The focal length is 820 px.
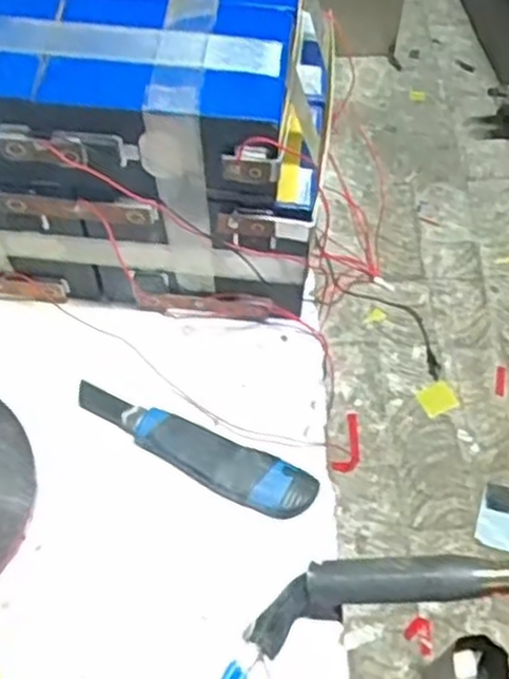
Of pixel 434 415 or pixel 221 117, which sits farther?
pixel 434 415

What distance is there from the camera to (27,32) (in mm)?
505

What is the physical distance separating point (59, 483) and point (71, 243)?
176 mm

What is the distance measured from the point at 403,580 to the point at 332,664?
0.084 meters

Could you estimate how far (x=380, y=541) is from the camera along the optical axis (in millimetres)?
1320

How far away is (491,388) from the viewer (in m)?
1.430

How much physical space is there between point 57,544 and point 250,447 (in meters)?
0.151

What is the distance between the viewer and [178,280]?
0.643 metres

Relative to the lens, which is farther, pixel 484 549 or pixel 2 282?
pixel 484 549

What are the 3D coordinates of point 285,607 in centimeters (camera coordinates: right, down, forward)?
(2.0, 17.3, 54.4)

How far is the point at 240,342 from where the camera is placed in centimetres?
66.9

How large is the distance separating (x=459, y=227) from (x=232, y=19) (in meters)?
1.174

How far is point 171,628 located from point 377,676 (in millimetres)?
751

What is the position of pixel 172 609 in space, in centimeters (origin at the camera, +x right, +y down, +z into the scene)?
(-5.6, 18.4, 57.8)

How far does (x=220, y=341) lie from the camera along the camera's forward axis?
66.9 cm

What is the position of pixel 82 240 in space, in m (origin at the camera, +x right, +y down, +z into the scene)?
(-0.127, -0.073, 0.606)

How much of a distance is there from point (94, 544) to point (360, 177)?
121.7 centimetres

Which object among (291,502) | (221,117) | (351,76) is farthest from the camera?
(351,76)

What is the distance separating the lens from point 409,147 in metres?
1.713

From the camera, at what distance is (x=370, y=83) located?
1.808m

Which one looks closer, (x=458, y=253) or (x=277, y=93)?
(x=277, y=93)

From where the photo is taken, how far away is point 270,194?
0.531m

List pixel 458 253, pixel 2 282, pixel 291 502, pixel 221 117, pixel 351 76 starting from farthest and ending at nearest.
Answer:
1. pixel 351 76
2. pixel 458 253
3. pixel 2 282
4. pixel 291 502
5. pixel 221 117
